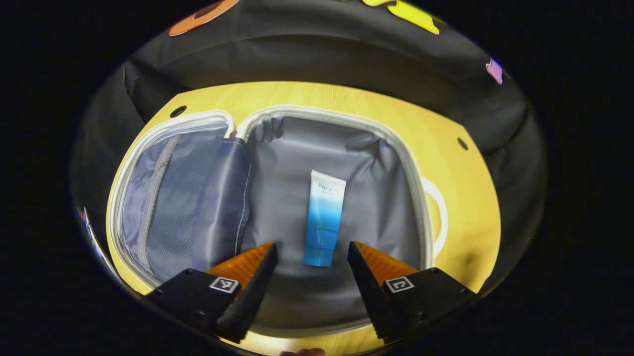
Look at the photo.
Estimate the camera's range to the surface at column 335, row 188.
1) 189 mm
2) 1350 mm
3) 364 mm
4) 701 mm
1
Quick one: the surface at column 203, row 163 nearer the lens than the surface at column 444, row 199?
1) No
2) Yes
2
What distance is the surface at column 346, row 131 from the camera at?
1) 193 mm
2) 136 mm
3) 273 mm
1
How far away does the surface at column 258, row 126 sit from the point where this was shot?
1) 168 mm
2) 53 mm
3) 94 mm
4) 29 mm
1
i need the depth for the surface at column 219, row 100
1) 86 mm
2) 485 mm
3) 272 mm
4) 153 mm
3
